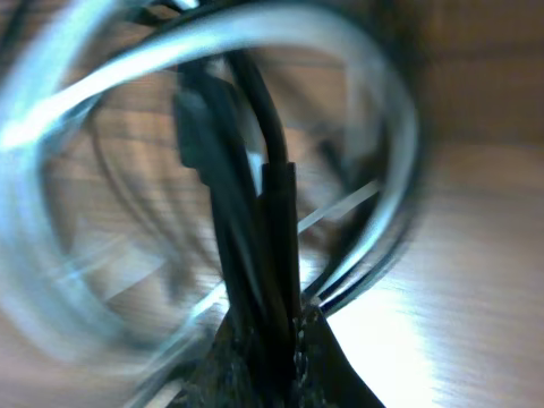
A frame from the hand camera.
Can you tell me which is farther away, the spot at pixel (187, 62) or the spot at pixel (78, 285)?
the spot at pixel (78, 285)

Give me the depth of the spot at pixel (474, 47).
12.8 centimetres

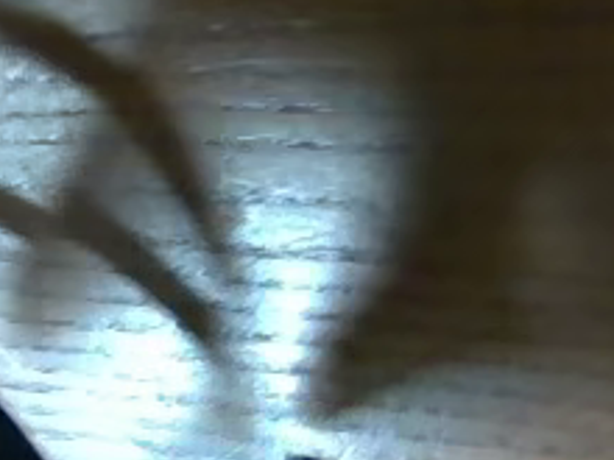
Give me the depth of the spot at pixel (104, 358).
10.7 centimetres

